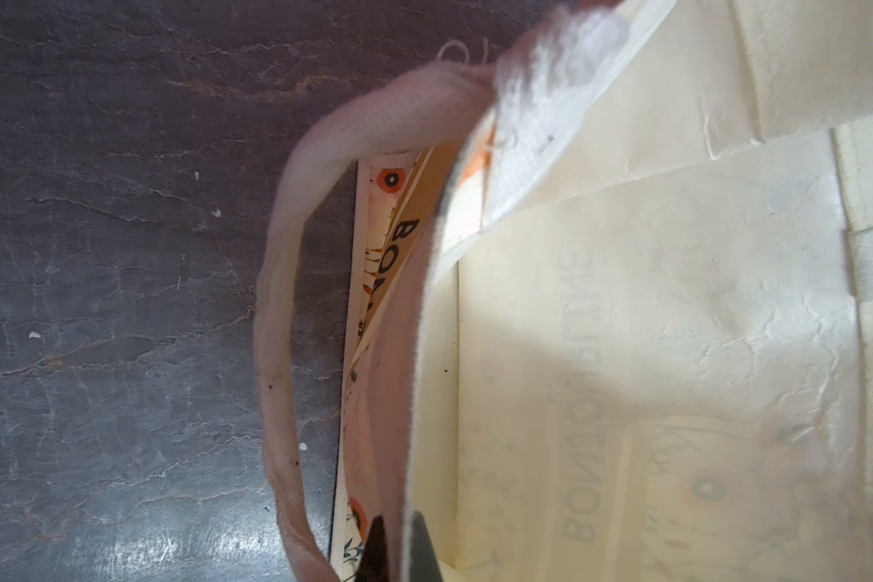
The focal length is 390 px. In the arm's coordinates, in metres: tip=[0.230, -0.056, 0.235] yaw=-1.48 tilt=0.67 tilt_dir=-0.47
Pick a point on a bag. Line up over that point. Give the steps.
Bag: pixel (646, 359)
Going straight down, the gripper lands at: (279, 413)
Error right in the image ≈ 0.215 m
Error up in the image ≈ 0.038 m
Image right, in the arm's axes = (cos(yaw), sin(yaw)) = (cos(-1.48), sin(-1.48)) = (0.091, -0.996)
Image up, in the arm's axes = (-sin(yaw), cos(yaw)) = (0.996, 0.091)
Move = error right × image right + error up × image up = 0.215 × (0.091, -0.996) + 0.038 × (0.996, 0.091) = (0.057, -0.211) m
Goal = tip + move = (0.230, -0.056) + (0.057, -0.211) = (0.287, -0.267) m
Length of the move = √(0.057² + (-0.211)²) = 0.219 m
Lined up before moving (within 0.02 m)? 0.219 ≥ 0.02, so no
